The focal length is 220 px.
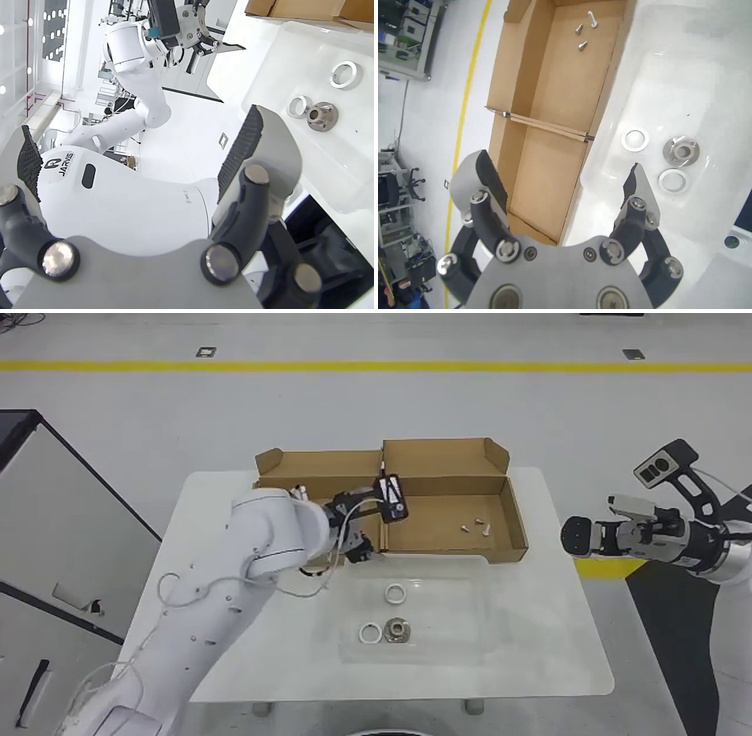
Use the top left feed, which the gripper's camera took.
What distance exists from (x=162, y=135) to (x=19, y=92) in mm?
4314

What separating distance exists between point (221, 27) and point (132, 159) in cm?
419.5

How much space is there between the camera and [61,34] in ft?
16.088

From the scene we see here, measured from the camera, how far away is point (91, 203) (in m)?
0.391

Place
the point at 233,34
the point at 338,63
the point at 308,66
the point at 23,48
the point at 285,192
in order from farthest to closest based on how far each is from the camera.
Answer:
the point at 23,48
the point at 233,34
the point at 308,66
the point at 338,63
the point at 285,192

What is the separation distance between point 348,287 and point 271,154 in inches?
34.17

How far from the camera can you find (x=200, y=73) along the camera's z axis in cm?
114.5

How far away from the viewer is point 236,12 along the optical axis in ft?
2.515

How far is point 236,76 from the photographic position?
75.3 centimetres

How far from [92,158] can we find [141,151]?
4806 millimetres

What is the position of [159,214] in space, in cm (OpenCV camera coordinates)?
(-6.2, 12.1, 45.7)

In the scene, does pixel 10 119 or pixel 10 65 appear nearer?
pixel 10 65

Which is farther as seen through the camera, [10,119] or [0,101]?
[10,119]

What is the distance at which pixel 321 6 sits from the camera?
0.451 metres

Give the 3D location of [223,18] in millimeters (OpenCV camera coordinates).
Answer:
(179, -654, 1002)

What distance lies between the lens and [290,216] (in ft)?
3.017

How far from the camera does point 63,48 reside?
510.4 cm

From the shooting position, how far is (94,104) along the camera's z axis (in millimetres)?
5982

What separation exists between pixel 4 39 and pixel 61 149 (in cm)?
573.3

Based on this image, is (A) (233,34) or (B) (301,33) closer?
(B) (301,33)

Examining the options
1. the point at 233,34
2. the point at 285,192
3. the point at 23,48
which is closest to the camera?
the point at 285,192

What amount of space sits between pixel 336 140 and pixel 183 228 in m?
0.323

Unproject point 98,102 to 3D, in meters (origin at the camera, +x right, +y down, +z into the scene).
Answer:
(-2.615, -1.427, 5.768)
